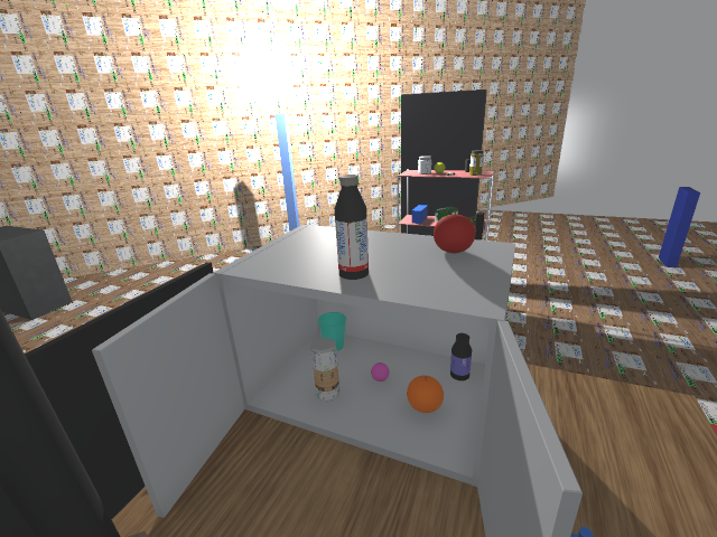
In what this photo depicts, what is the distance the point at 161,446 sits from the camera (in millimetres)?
592

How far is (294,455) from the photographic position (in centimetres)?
70.9

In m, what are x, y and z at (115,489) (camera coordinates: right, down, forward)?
(-0.658, 0.600, 1.010)

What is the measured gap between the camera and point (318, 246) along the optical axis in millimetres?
806

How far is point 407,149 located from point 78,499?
8.189ft

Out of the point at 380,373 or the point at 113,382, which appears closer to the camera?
the point at 113,382

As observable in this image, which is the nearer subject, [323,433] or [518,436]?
[518,436]

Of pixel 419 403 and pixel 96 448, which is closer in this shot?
pixel 419 403

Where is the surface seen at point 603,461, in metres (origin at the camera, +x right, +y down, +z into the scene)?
(0.440, 0.348, 0.670)

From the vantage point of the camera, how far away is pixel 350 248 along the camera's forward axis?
24.41 inches

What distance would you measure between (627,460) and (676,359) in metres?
1.761

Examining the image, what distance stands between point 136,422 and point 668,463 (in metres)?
0.889

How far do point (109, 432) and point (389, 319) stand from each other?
789 millimetres

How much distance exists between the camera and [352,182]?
0.589 metres

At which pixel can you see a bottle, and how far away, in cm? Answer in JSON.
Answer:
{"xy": [461, 358], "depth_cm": 83.1}

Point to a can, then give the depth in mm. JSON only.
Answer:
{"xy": [325, 368], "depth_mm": 776}

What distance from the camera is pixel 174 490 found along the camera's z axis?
24.63 inches

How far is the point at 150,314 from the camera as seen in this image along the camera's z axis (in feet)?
1.834

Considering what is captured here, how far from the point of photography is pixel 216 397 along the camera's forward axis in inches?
28.41

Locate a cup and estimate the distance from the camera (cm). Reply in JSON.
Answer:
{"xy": [333, 330], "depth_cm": 94.3}
